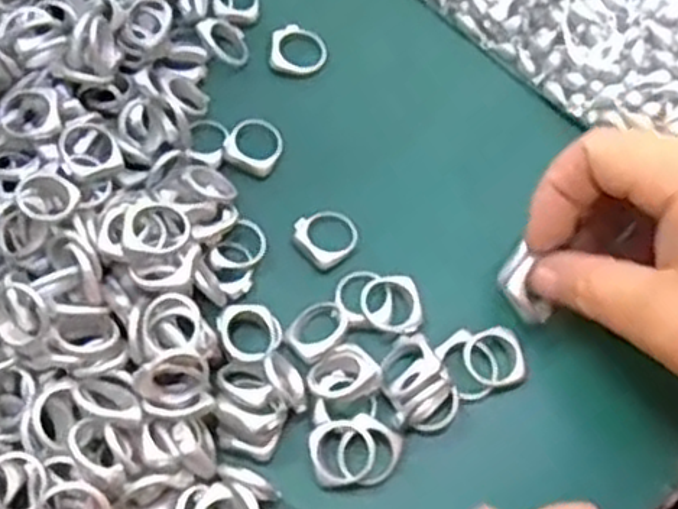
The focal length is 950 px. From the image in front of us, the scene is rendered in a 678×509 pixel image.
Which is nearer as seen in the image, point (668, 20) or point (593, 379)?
point (593, 379)

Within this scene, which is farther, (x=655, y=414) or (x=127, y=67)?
(x=127, y=67)

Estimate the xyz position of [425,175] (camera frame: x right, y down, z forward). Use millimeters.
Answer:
(34, -31, 373)

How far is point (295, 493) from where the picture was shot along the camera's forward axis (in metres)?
0.317

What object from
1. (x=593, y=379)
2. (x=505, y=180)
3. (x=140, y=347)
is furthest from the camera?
(x=505, y=180)

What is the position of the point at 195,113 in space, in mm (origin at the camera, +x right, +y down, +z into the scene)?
(-57, -56, 373)

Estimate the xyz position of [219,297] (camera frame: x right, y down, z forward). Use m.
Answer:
(-0.043, 0.015, 0.338)

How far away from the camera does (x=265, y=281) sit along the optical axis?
0.350m

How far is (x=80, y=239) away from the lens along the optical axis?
1.036 feet

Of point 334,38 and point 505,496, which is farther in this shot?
point 334,38

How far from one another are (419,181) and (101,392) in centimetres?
14.5

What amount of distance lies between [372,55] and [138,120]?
0.102 metres

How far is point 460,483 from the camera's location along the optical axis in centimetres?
32.5

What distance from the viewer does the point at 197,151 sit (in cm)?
37.0

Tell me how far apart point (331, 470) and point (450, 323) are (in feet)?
0.226

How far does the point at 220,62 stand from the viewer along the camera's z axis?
0.387m

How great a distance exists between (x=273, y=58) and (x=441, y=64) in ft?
0.229

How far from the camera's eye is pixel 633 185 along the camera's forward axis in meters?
0.292

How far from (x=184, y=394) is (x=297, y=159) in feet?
0.363

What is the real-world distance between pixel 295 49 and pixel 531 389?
16.6 cm

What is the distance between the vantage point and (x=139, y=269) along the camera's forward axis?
1.044 feet

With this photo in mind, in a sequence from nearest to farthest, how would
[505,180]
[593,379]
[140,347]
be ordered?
[140,347]
[593,379]
[505,180]

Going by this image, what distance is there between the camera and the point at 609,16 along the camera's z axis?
0.380 meters
